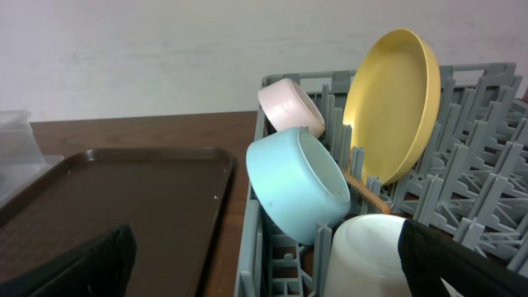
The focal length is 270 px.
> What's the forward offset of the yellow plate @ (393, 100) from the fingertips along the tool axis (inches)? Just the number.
9.7
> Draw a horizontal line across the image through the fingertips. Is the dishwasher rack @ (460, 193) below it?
no
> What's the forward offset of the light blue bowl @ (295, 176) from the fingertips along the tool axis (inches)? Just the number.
4.7
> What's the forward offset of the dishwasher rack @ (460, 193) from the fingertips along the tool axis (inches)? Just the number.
8.0
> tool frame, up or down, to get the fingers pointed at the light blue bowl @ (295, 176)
down
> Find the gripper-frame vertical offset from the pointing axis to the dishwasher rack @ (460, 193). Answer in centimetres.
down: 11.6
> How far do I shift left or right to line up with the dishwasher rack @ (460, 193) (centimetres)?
right: 24.3
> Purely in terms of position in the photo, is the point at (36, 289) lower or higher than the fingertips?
lower
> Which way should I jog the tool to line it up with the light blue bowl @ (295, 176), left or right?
right
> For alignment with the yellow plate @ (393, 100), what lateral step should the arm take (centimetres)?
right: 15.8
